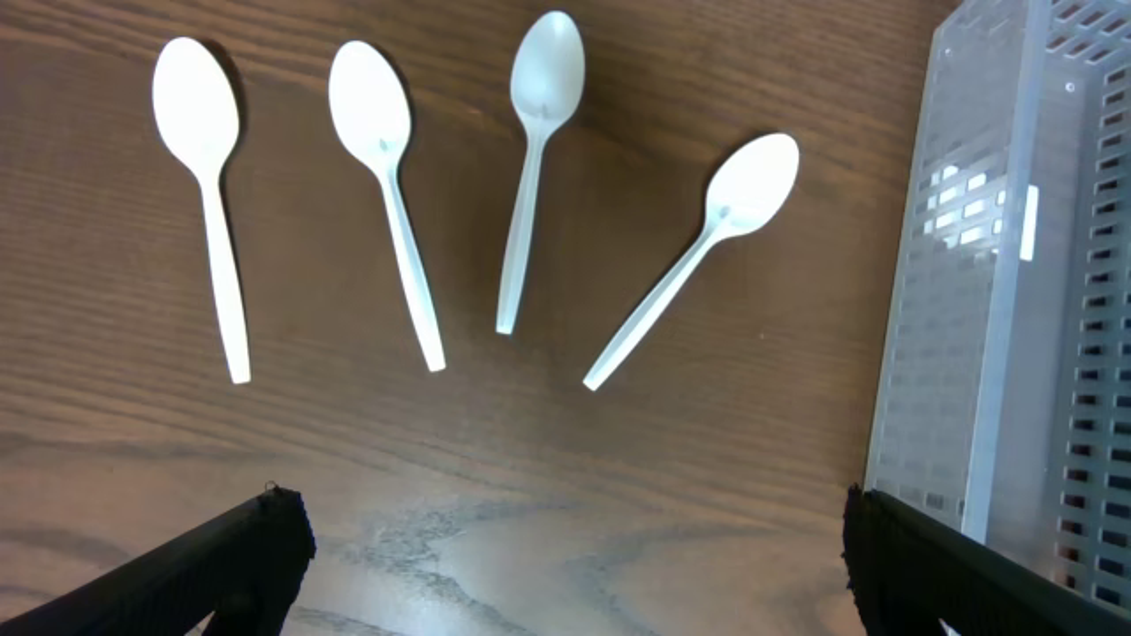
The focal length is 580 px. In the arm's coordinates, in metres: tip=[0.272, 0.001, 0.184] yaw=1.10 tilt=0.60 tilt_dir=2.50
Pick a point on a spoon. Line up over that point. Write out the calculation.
Spoon: at (751, 184)
Going straight down, the gripper lands at: (521, 437)
Offset right in the image ~ 0.118 m
Offset up in the image ~ 0.134 m
Image right, in the arm's axes = (cos(yaw), sin(yaw)) = (cos(1.10), sin(1.10)) = (0.454, 0.891)
Image up, in the arm's axes = (-sin(yaw), cos(yaw)) = (-0.891, 0.454)
Move = offset right * image right + offset up * image up = 0.118 * (0.454, 0.891) + 0.134 * (-0.891, 0.454) = (-0.066, 0.166) m
Goal = tip + move = (0.272, 0.001) + (-0.066, 0.166) = (0.206, 0.167) m
Length of the move = sqrt((-0.066)**2 + 0.166**2) = 0.179 m
Lined up to begin with (within 0.02 m)? 0.179 >= 0.02, so no
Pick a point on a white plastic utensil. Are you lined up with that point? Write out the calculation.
White plastic utensil: at (195, 99)
Going straight down, the gripper lands at: (521, 437)
Offset right in the image ~ -0.166 m
Offset up in the image ~ 0.163 m
Image right, in the arm's axes = (cos(yaw), sin(yaw)) = (cos(1.10), sin(1.10)) = (0.454, 0.891)
Image up, in the arm's axes = (-sin(yaw), cos(yaw)) = (-0.891, 0.454)
Move = offset right * image right + offset up * image up = -0.166 * (0.454, 0.891) + 0.163 * (-0.891, 0.454) = (-0.221, -0.074) m
Goal = tip + move = (0.272, 0.001) + (-0.221, -0.074) = (0.051, -0.073) m
Length of the move = sqrt((-0.221)**2 + (-0.074)**2) = 0.233 m
Lined up (within 0.02 m)? 0.233 >= 0.02, so no
